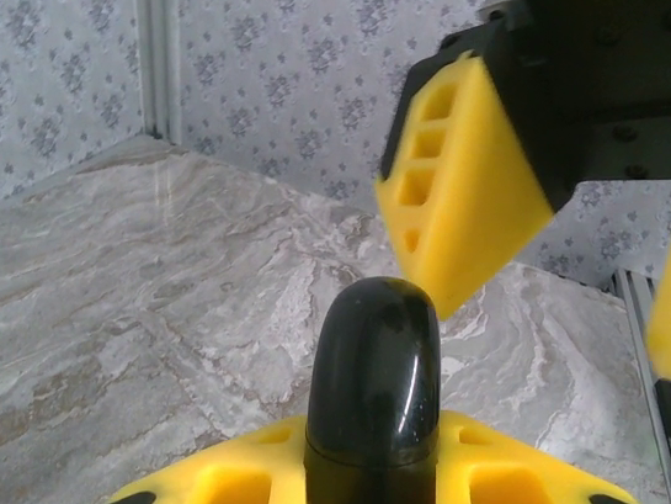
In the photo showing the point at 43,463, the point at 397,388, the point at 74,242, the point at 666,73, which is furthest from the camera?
the point at 74,242

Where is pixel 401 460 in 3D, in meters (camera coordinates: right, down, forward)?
(0.009, 0.028, 0.064)

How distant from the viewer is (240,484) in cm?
7.0

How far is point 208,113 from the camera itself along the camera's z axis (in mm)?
782

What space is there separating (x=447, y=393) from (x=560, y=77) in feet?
1.165

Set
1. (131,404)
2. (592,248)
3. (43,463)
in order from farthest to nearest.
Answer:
(592,248), (131,404), (43,463)

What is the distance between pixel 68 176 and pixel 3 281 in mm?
203

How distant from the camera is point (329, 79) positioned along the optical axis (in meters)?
0.693

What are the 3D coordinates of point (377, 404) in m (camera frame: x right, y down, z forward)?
(0.006, 0.021, 0.066)

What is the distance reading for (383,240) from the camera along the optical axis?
623 millimetres

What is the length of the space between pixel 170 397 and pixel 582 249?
23.20 inches

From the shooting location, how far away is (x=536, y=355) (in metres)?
0.496

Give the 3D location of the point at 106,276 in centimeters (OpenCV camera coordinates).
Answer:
(-22.5, 2.4, 48.2)

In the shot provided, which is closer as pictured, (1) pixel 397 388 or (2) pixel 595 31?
(1) pixel 397 388

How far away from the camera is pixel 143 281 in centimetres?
48.4

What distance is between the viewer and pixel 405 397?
66 millimetres

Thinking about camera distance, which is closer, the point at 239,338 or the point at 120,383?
the point at 120,383

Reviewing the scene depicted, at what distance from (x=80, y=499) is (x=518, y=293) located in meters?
0.485

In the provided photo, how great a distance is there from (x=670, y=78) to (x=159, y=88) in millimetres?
767

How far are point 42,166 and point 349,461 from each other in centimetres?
66.7

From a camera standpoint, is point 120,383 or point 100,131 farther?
point 100,131

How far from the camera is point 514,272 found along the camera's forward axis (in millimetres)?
615

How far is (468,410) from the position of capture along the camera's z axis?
42.1 centimetres
